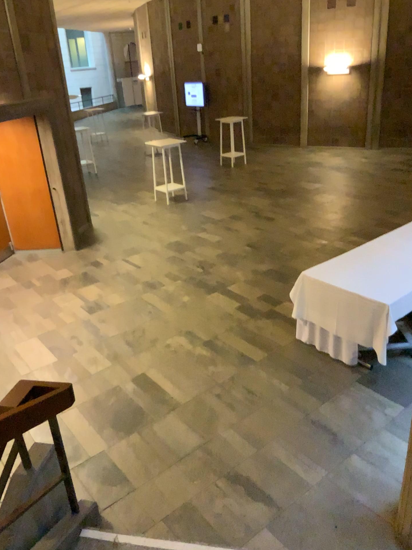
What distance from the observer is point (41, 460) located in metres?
2.70

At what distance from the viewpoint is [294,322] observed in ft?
15.0

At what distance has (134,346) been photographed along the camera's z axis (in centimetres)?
462

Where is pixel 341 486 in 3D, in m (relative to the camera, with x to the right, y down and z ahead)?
(0.87, 1.36, 2.98)

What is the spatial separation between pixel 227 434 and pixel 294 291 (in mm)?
1557

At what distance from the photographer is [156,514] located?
289 centimetres

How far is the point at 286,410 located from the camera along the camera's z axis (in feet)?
12.0

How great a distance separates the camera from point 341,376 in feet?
13.1

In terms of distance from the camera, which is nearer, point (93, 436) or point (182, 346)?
point (93, 436)

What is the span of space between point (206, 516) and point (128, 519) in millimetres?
481

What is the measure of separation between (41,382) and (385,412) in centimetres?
251

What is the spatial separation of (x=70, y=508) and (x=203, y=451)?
38.6 inches

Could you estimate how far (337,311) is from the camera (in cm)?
401

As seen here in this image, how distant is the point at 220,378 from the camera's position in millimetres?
4068

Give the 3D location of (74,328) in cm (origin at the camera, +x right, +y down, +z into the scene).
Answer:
(-142, 58, 498)

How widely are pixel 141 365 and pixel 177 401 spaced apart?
25.8 inches

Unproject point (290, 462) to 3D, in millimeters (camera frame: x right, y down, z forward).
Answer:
(577, 1285, 3179)

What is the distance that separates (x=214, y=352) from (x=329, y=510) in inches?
73.4

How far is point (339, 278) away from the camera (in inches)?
160
